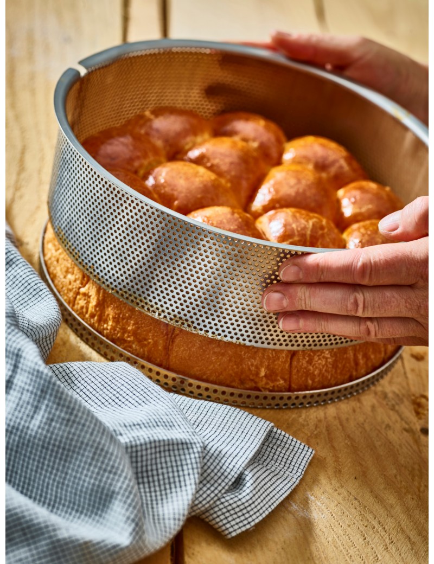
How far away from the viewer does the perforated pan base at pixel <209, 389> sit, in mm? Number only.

637

